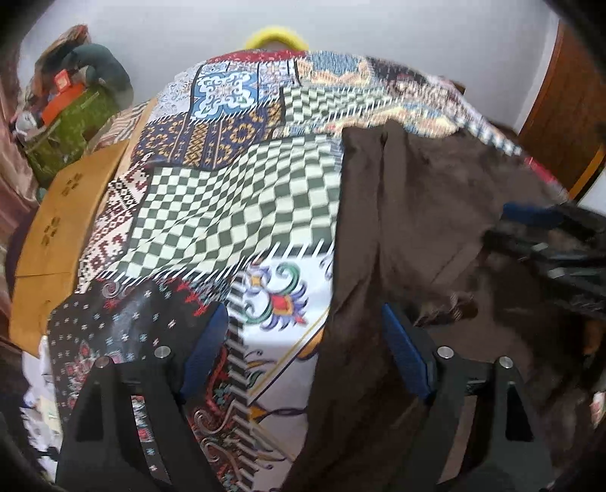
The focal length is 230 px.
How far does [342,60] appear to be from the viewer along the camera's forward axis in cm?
42.1

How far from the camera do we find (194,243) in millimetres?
214

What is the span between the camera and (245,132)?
34.0 cm

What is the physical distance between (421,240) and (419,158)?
0.088 m

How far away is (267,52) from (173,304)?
59.5 cm

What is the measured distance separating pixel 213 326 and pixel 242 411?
0.070 meters

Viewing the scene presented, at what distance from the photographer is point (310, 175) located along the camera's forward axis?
20.1 cm

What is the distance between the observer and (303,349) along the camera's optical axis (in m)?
0.130

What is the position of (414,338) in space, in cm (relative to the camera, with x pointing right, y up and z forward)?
(4.3, -3.7, 7.8)

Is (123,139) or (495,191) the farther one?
(123,139)

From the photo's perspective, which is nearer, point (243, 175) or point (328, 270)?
point (328, 270)

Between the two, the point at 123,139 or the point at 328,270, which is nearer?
the point at 328,270

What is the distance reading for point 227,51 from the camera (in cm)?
86.3

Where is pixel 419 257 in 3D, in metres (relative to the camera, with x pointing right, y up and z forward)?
(0.073, -0.008, 0.133)

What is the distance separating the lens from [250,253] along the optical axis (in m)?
0.172

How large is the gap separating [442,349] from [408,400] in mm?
48

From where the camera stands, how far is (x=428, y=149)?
0.647 feet
